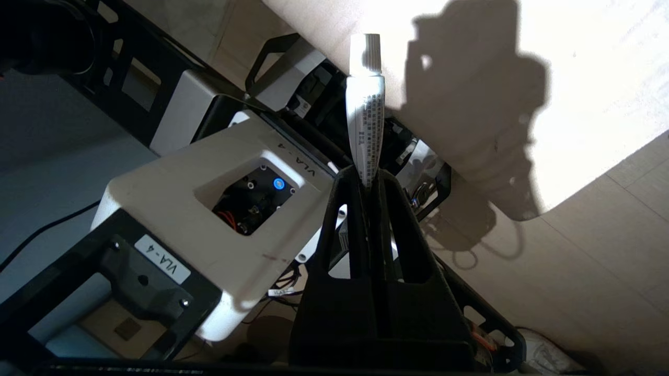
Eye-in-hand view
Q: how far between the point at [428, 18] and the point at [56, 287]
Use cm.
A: 30.3 cm.
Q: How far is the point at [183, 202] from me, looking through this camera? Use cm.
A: 26.5 cm.
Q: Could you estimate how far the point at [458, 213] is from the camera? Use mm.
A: 1108 mm.
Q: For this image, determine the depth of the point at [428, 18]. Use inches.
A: 9.6 in.
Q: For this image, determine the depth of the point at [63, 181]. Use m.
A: 0.898 m.
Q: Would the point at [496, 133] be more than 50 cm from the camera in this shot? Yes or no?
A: No.
